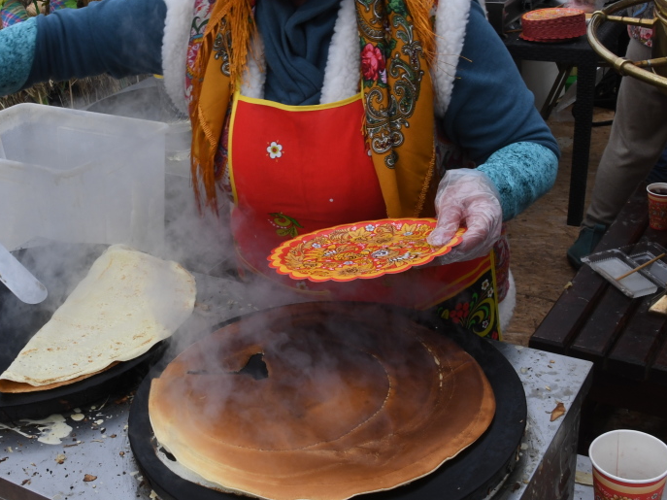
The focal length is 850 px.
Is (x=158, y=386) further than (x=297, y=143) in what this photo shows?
No

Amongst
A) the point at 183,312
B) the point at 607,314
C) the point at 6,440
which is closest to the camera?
the point at 6,440

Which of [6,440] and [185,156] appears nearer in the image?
[6,440]

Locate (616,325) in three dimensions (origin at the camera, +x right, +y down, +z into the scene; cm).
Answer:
(76, 20, 239)

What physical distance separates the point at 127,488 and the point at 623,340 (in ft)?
5.03

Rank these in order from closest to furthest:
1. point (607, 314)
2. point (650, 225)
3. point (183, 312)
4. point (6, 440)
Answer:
point (6, 440) < point (183, 312) < point (607, 314) < point (650, 225)

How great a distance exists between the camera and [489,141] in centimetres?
168

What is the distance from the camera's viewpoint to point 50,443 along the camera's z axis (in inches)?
51.6

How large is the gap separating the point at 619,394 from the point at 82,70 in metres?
1.58

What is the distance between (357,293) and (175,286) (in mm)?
392

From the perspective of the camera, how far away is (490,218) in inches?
53.8

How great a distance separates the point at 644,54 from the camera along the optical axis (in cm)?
353

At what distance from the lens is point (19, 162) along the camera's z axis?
203 cm

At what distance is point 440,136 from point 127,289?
70 centimetres

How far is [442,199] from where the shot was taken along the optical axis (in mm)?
1430

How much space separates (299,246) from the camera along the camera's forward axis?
149 cm

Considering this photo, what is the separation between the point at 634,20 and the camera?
90.8 inches

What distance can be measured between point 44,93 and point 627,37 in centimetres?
275

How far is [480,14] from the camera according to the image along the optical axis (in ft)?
5.51

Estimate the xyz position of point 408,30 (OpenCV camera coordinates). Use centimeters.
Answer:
(14, -42, 161)

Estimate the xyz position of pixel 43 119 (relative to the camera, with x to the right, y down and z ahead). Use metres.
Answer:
(-0.85, -0.38, 2.41)

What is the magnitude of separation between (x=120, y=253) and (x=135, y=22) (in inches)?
19.8

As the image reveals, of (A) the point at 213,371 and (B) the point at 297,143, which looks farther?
(B) the point at 297,143
